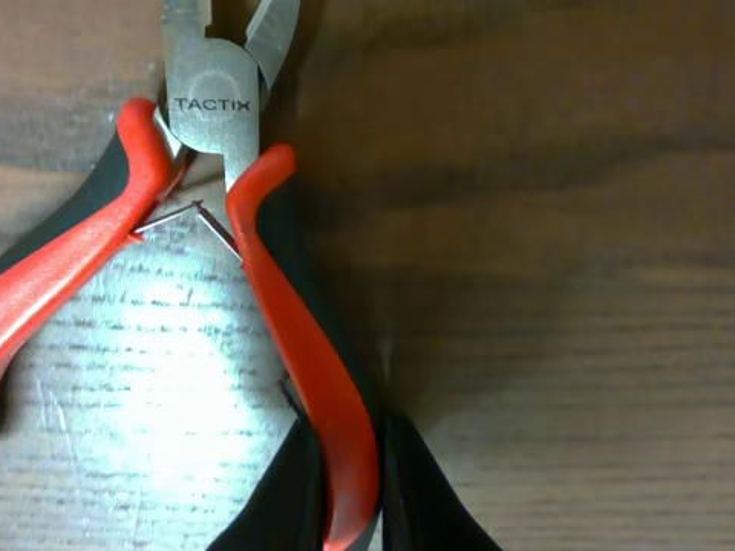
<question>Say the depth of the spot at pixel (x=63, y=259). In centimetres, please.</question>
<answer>7.7 cm.</answer>
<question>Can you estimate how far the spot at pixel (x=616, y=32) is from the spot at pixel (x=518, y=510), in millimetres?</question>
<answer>91 mm.</answer>
